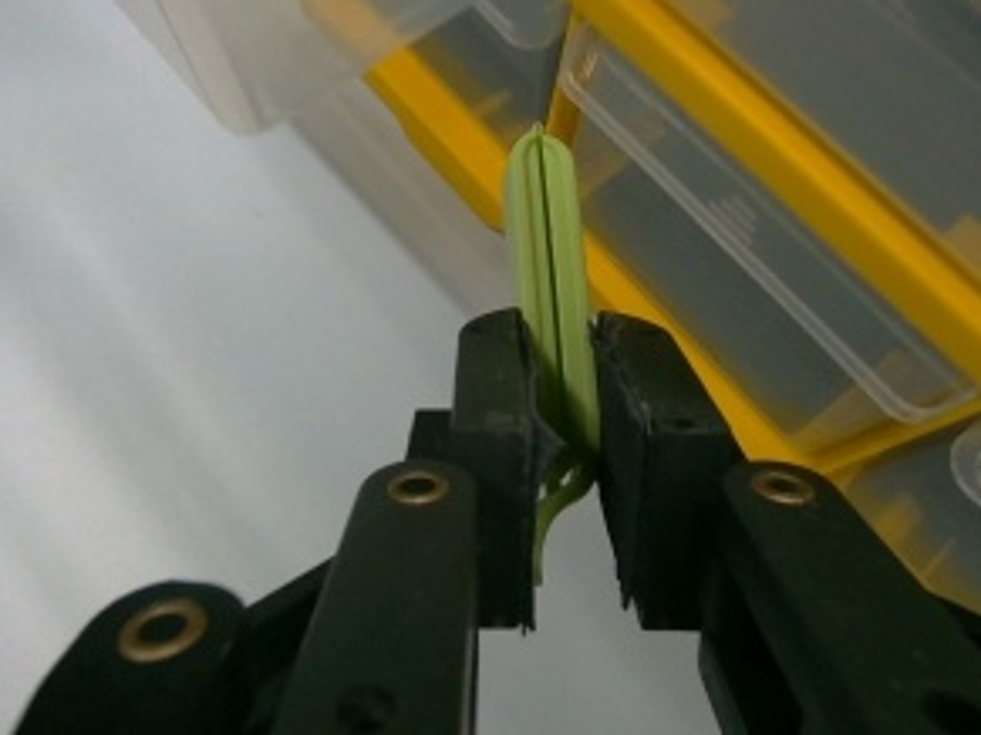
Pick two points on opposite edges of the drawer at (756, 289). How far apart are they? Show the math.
Real size ≈ 11.0 cm
Edges: (583, 116), (886, 419)
Apparent size = √((886 - 583)² + (419 - 116)²) = 429 px
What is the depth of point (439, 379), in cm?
24.5
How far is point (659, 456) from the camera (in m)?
0.07
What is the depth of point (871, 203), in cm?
13.8
